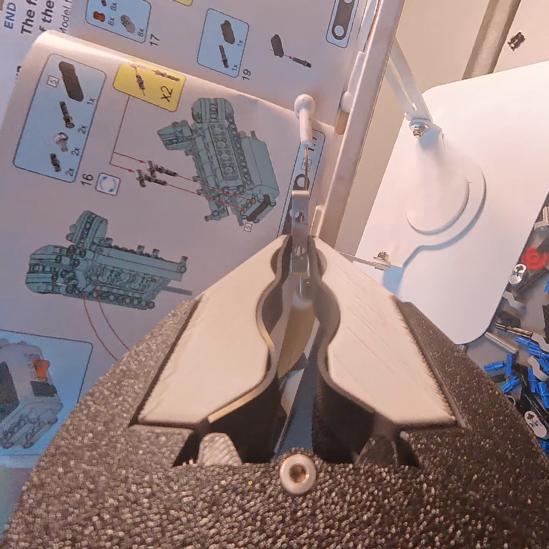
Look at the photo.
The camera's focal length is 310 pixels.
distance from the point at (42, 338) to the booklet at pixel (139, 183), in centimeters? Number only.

7.1

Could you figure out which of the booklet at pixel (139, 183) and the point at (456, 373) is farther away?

booklet at pixel (139, 183)

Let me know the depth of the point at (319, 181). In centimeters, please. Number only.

15.8

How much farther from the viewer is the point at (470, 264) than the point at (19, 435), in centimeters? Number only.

11.4

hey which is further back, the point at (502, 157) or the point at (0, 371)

point at (502, 157)

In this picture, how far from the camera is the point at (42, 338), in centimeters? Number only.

13.0

